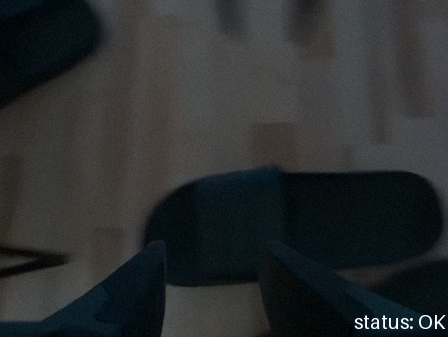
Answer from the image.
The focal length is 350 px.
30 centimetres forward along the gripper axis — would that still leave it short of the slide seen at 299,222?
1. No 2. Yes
1
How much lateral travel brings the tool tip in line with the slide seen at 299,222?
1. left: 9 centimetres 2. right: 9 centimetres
2
